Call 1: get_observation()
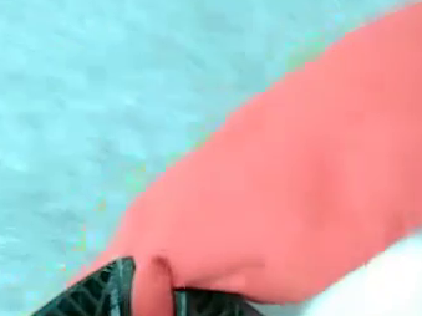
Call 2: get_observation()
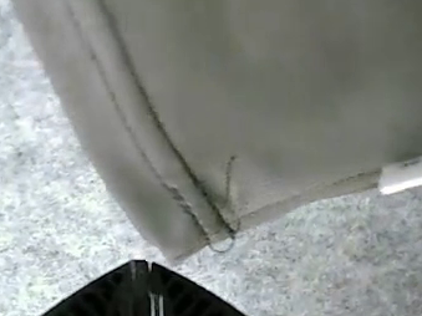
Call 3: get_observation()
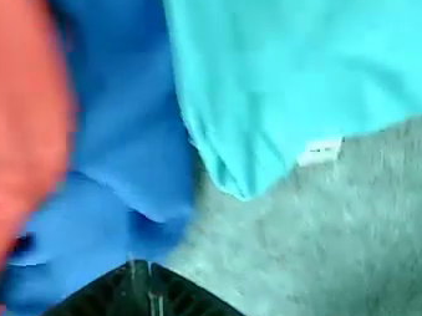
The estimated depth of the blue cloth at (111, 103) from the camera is 17.9 cm.
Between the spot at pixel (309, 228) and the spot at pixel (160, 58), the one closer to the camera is the spot at pixel (160, 58).
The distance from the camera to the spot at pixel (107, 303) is 11.5 cm.
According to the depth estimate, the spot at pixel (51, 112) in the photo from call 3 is 16.8 cm from the camera.
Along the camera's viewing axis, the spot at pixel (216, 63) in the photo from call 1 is 23.2 cm out.
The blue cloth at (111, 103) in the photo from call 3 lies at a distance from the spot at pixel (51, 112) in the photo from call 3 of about 2.0 cm.
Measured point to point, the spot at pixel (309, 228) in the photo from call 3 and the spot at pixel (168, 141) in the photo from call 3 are 6.9 cm apart.
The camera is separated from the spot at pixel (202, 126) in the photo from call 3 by 17.6 cm.
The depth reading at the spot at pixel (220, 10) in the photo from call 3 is 17.7 cm.
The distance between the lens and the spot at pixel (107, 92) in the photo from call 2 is 13.9 cm.
